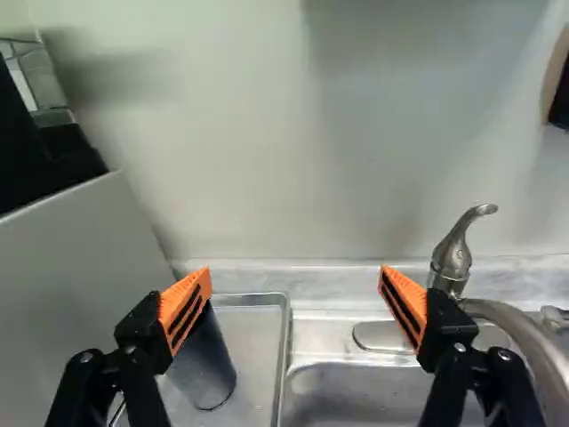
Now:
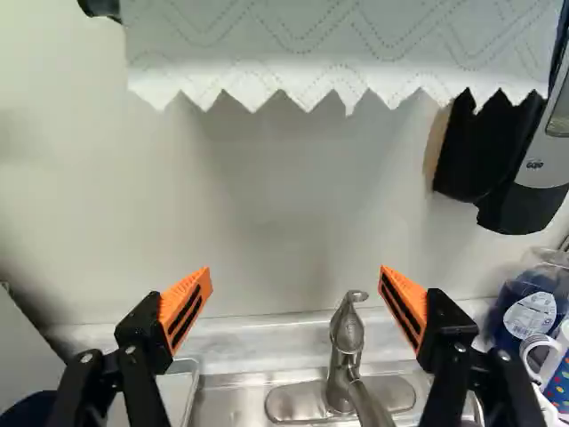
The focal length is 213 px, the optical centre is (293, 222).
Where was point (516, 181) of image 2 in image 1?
out of view
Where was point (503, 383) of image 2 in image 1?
on the gripper
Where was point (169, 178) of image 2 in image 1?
[281, 114]
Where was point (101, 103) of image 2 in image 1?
[232, 41]
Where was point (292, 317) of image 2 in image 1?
[375, 261]
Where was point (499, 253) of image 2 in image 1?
out of view
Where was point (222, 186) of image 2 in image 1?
[329, 121]
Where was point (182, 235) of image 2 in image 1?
[285, 173]
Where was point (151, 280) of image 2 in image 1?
[251, 218]
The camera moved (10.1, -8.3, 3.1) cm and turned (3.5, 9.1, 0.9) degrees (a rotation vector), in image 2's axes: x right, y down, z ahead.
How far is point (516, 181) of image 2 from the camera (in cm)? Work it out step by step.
In image 1: out of view, so can't triangulate
Estimated depth ≈ 22.2 cm
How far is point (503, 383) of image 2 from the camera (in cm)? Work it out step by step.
In image 1: it moves with the camera, so can't triangulate
Estimated depth ≈ 8.7 cm
